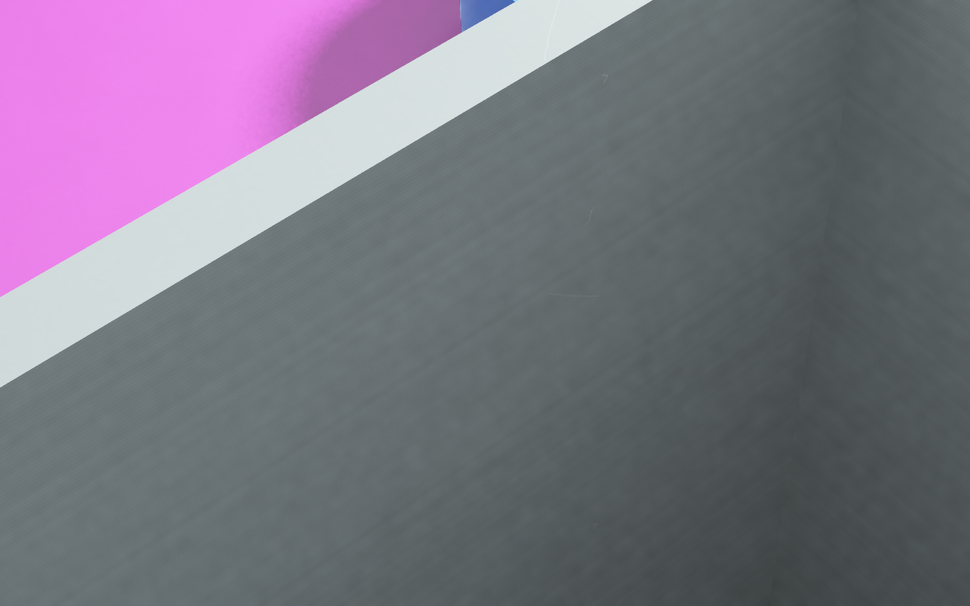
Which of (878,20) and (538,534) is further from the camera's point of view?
(538,534)

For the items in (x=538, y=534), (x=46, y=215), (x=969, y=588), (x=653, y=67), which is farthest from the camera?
(x=46, y=215)

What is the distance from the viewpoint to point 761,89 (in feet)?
0.89

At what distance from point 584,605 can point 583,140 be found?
111 millimetres

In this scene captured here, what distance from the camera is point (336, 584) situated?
27.7 centimetres

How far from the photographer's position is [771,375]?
0.33m

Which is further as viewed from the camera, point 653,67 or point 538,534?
point 538,534

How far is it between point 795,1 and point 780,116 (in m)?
0.02

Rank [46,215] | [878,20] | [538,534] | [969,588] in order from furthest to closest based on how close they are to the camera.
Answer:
[46,215]
[969,588]
[538,534]
[878,20]

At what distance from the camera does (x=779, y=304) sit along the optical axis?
0.32 metres

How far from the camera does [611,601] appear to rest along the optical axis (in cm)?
34.3

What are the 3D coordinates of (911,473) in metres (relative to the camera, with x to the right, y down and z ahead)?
(0.070, 0.028, 0.328)

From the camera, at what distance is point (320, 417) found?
24.9 centimetres

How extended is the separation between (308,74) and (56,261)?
9.1 cm

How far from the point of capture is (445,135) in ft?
0.76

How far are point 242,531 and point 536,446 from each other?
0.05 metres

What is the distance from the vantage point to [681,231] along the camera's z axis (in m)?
0.28

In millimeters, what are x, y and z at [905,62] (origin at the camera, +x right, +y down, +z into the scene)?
(58, -33, 274)

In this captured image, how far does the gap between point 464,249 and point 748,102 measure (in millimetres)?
50

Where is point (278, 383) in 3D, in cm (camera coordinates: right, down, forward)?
(-2.5, 1.0, 23.9)

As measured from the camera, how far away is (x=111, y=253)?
8.60 inches

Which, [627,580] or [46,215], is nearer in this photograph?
[627,580]

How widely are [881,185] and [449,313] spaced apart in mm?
76
